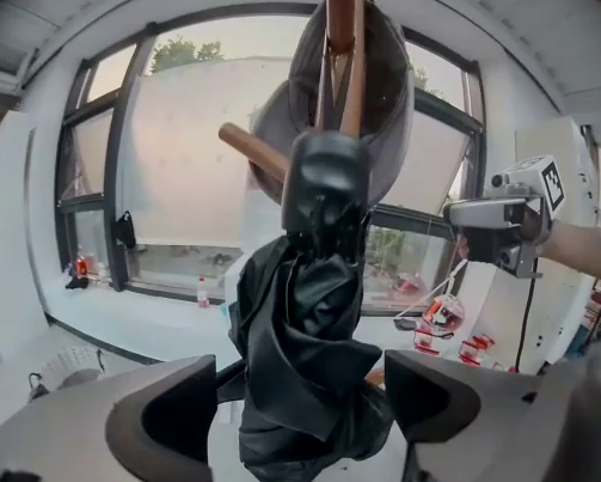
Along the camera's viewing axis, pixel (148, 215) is 1097 mm out.
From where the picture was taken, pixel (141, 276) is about 1214 mm away.
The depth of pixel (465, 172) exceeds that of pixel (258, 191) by 611 mm.
